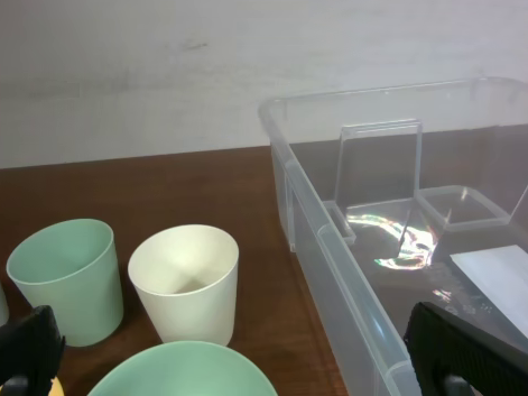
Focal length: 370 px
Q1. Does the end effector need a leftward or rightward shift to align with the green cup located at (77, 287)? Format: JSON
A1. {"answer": "left"}

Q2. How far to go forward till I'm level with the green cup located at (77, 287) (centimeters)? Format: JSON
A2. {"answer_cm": 13.0}

